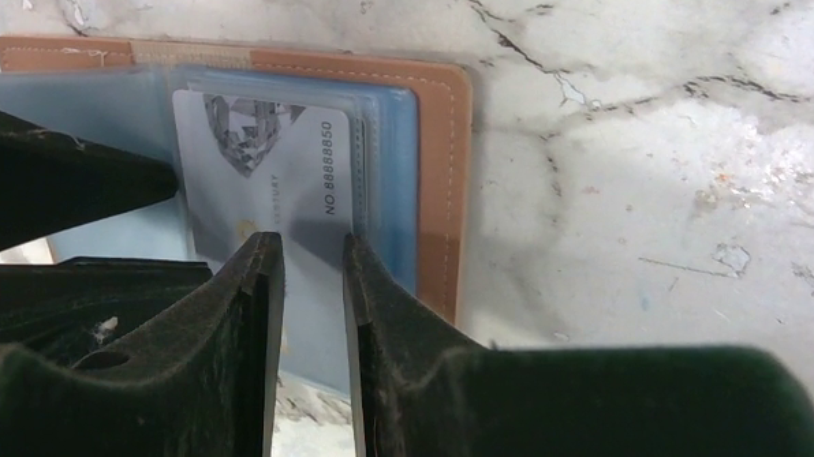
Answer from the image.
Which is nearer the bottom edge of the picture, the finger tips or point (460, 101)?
the finger tips
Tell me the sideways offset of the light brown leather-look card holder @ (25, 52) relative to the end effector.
97 mm left
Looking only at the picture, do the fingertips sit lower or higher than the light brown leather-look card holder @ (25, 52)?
lower
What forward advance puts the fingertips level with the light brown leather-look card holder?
roughly 76 mm
